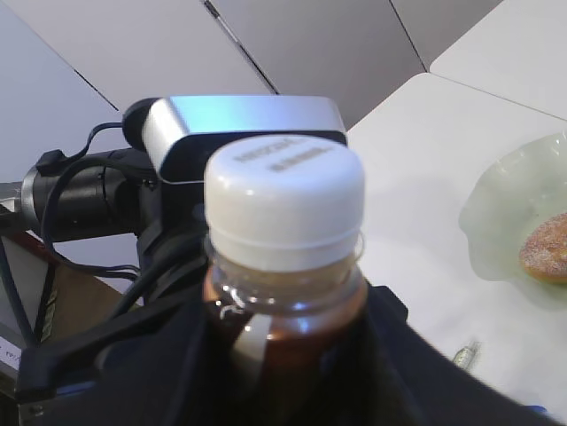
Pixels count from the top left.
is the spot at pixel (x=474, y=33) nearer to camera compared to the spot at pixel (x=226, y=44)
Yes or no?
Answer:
Yes.
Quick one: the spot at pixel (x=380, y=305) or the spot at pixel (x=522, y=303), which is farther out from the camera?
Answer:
spot at pixel (x=522, y=303)
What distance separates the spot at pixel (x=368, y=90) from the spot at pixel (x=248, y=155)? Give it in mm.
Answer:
1448
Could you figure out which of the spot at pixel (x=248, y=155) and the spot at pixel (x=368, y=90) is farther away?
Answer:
spot at pixel (x=368, y=90)
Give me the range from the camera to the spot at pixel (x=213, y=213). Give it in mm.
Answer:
82
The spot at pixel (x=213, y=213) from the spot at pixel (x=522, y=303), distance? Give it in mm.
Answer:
471
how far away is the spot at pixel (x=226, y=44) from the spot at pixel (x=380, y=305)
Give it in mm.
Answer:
1269
